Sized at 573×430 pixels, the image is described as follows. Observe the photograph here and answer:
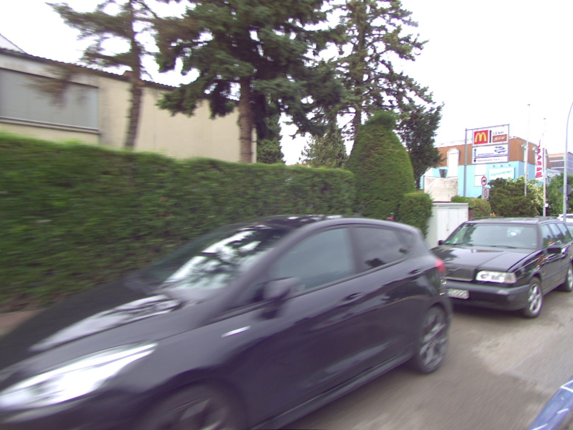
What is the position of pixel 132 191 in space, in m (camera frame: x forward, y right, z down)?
(4.94, -2.14, -0.31)

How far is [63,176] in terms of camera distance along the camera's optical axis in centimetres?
441

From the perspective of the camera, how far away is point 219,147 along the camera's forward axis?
16446 millimetres

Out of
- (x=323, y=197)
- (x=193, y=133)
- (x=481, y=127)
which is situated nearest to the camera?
(x=323, y=197)

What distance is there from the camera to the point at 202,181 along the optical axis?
5652mm

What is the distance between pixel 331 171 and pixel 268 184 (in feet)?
5.53

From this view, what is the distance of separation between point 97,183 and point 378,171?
7121 mm

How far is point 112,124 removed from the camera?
13398 millimetres

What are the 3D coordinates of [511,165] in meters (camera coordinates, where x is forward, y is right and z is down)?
(45.39, 28.82, -6.05)

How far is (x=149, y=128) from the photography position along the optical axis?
47.3ft

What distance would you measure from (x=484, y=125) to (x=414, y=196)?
20.2 ft

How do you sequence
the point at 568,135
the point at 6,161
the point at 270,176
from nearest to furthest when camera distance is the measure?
the point at 6,161
the point at 270,176
the point at 568,135

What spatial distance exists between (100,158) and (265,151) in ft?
62.1

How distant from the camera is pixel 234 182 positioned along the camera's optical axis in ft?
19.9

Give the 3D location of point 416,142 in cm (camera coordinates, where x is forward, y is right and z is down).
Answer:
(1399, 512, -274)

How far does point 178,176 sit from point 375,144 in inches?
251

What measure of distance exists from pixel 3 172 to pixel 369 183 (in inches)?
315

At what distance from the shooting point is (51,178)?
4340mm

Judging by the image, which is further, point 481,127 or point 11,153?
point 481,127

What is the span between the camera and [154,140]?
14531 mm

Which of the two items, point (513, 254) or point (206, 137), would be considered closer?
point (513, 254)

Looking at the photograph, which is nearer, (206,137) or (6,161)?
(6,161)

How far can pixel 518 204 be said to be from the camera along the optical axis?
21413mm
